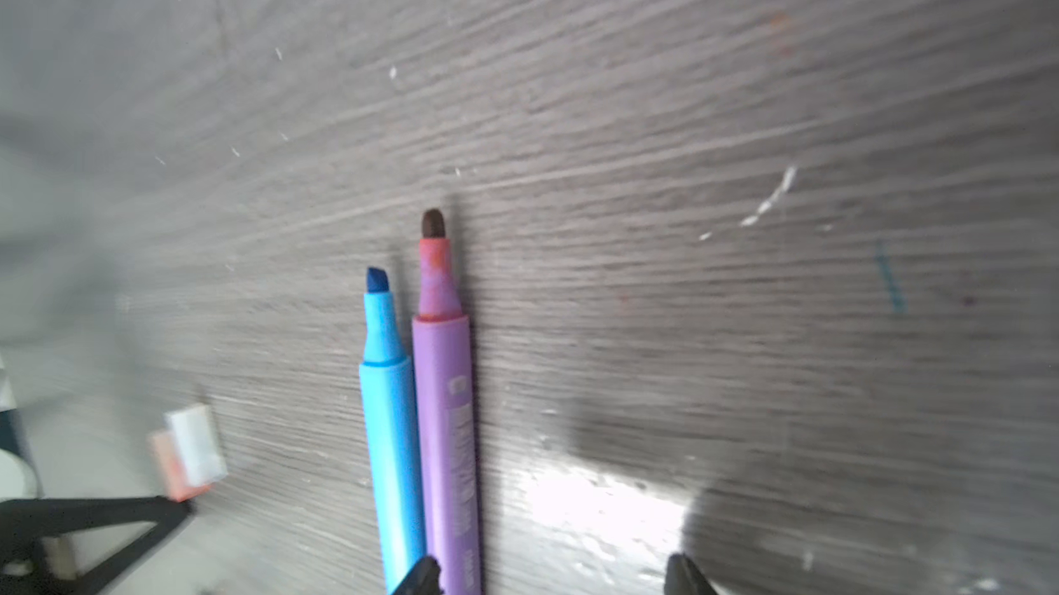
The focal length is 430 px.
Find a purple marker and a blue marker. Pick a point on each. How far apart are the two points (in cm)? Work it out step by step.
Purple marker: pixel (449, 463), depth ≈ 11.8 cm
Blue marker: pixel (392, 436), depth ≈ 12.2 cm
Gap in the image plane ≈ 1.8 cm
Depth gap = 12.2 − 11.8 = 0.4 cm
Straight-line distance = √(gap in the image plane² + depth gap²) = √(1.8² + 0.4²) = 1.8 cm
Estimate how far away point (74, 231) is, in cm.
26.7
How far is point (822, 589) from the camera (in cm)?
8.6
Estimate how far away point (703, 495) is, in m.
0.10
